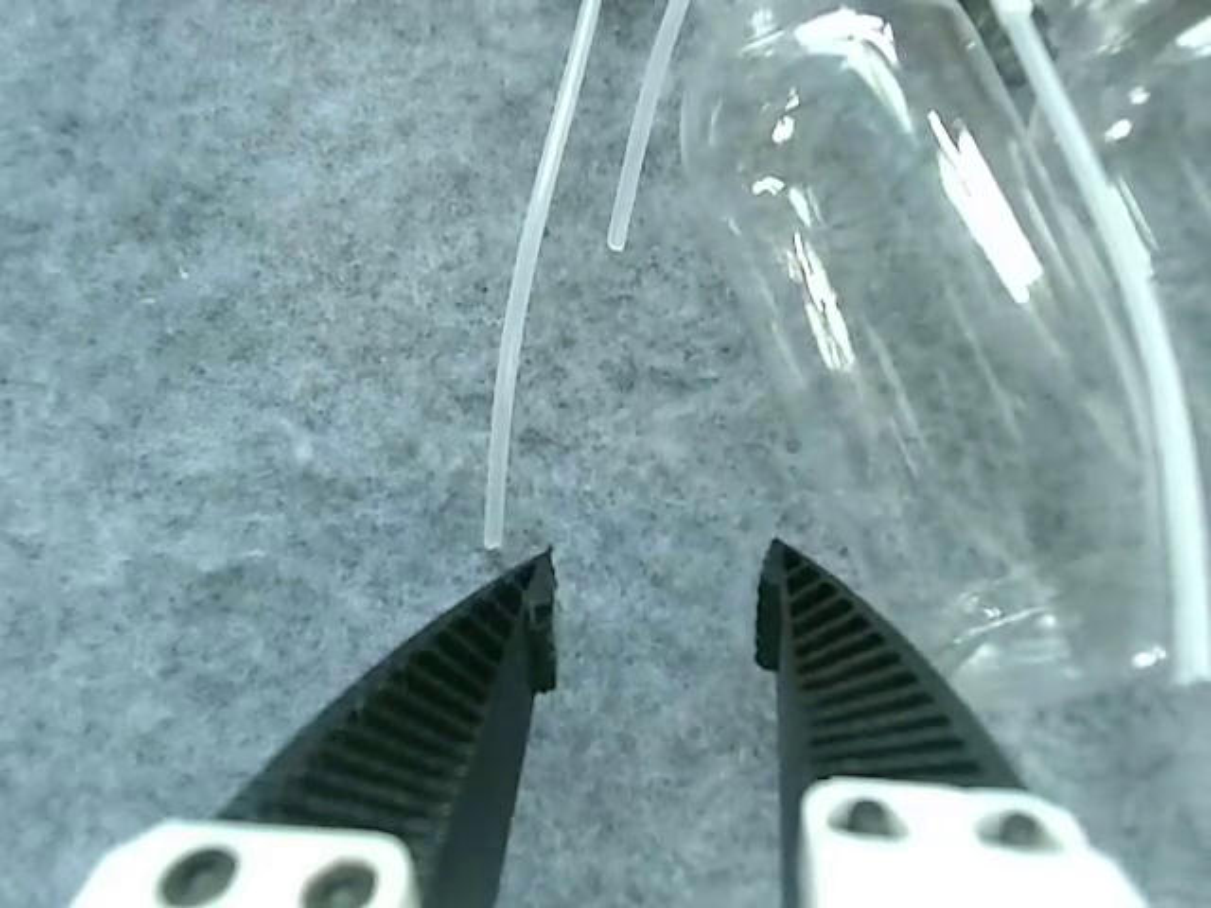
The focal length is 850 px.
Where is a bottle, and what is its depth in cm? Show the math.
Location: (943, 341)
Edge pixels: (778, 395), (1104, 272)
Size in pixels = sqrt((1104 - 778)^2 + (395 - 272)^2) = 348 px
Actual size ≈ 5.4 cm
Depth = focal length * actual size / size in pixels = 850 * 5.4 / 348 = 13.2 cm
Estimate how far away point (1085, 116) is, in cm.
13.6
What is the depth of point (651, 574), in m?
0.135
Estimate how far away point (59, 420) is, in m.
0.144
